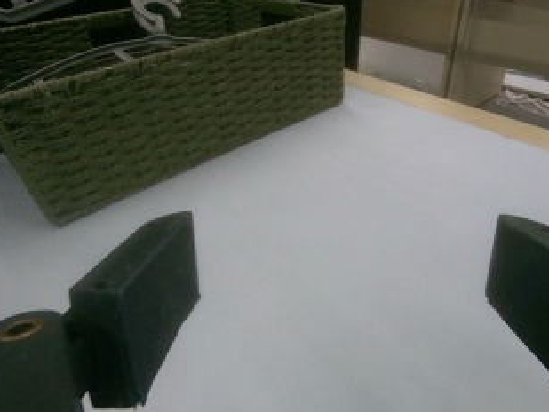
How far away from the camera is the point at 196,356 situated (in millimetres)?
243

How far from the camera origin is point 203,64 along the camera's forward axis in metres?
0.38

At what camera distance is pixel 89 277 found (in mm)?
70

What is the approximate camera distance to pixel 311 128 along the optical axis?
1.559 ft

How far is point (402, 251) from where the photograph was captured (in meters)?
0.29

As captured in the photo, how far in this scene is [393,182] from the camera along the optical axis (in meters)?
0.37

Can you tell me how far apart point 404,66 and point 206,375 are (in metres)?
2.32

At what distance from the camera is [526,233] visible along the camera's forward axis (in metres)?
0.08

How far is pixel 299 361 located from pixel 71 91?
269 mm

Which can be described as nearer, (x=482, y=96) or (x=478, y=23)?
(x=478, y=23)

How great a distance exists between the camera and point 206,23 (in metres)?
0.63

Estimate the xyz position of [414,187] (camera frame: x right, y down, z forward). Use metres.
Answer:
(0.134, -0.018, 0.359)

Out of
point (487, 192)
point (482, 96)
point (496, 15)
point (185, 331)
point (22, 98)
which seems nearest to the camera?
point (185, 331)

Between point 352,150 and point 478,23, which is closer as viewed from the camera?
point 352,150

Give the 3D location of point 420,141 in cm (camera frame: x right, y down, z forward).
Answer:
(16.7, -7.4, 42.9)

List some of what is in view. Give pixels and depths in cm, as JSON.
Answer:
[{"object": "white tabletop", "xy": [358, 198], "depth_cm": 35.4}, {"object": "basket", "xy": [171, 100], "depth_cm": 37.4}]

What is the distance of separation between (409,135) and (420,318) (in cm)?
25.8

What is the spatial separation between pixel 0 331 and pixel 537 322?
10.0 cm
